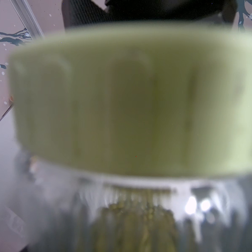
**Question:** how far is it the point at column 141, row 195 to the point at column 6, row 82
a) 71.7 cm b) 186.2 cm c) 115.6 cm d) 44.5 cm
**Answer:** a

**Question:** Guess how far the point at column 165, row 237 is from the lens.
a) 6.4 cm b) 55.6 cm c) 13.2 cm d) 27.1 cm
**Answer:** c

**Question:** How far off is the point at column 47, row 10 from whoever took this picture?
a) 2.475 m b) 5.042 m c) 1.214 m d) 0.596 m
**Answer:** d

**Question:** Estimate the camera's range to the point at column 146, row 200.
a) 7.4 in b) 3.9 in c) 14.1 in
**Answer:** b

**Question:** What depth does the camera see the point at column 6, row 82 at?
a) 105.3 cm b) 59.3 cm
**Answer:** b

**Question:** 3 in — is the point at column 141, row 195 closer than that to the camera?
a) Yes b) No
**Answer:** b

